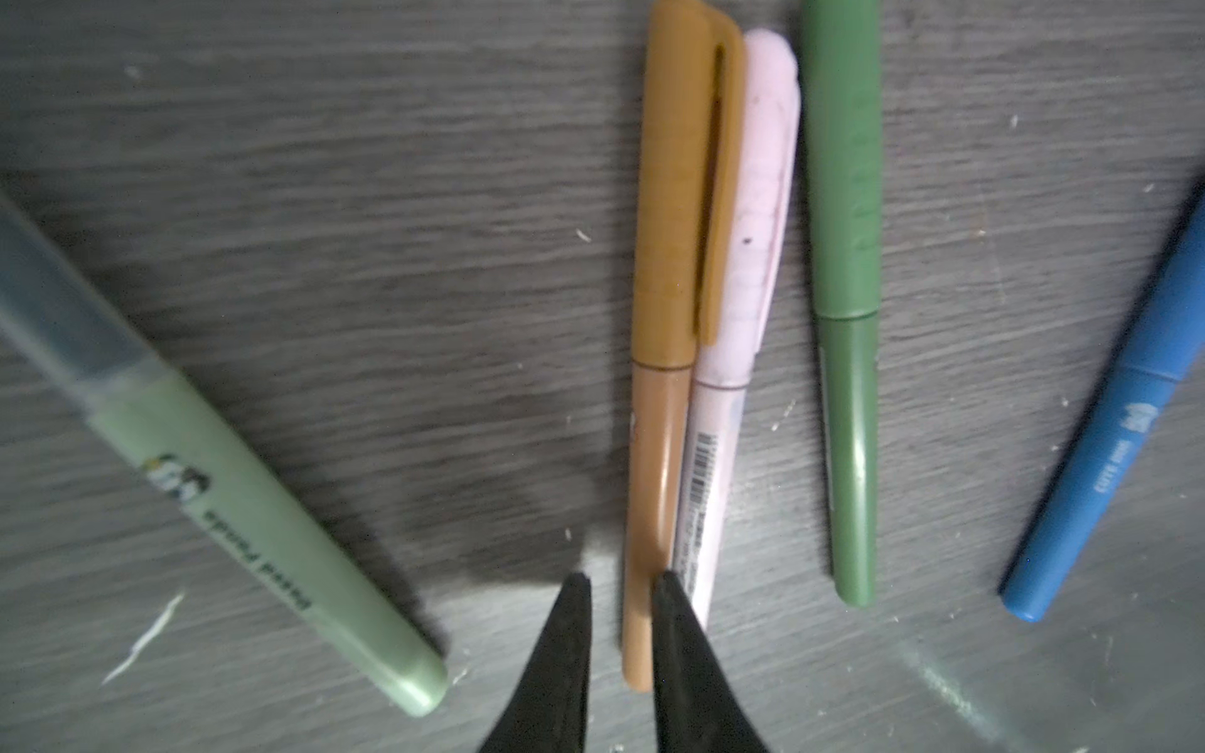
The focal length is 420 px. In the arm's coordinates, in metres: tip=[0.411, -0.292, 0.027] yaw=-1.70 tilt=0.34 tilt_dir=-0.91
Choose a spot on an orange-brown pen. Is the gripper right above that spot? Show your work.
Orange-brown pen: pixel (696, 45)
Where the gripper would land: (604, 571)
Error right in the image: about 0.013 m
Error up in the image: about 0.103 m
Image right, in the arm's axes = (cos(yaw), sin(yaw)) = (cos(-1.70), sin(-1.70)) = (-0.129, -0.992)
Image up, in the arm's axes = (-sin(yaw), cos(yaw)) = (0.992, -0.129)
Move = error right * image right + error up * image up = 0.013 * (-0.129, -0.992) + 0.103 * (0.992, -0.129) = (0.100, -0.026) m
Goal = tip + move = (0.411, -0.292) + (0.100, -0.026) = (0.511, -0.318) m
Length of the move = sqrt(0.100^2 + (-0.026)^2) = 0.103 m
Lined up (within 0.02 m)? 0.103 >= 0.02, so no
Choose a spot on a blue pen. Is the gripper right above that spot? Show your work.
Blue pen: pixel (1102, 464)
Where the gripper would land: (604, 571)
Error right in the image: about 0.149 m
Error up in the image: about 0.014 m
Image right, in the arm's axes = (cos(yaw), sin(yaw)) = (cos(-1.70), sin(-1.70)) = (-0.129, -0.992)
Image up, in the arm's axes = (-sin(yaw), cos(yaw)) = (0.992, -0.129)
Move = error right * image right + error up * image up = 0.149 * (-0.129, -0.992) + 0.014 * (0.992, -0.129) = (-0.005, -0.150) m
Goal = tip + move = (0.411, -0.292) + (-0.005, -0.150) = (0.406, -0.442) m
Length of the move = sqrt((-0.005)^2 + (-0.150)^2) = 0.150 m
Lined up (within 0.02 m)? 0.150 >= 0.02, so no
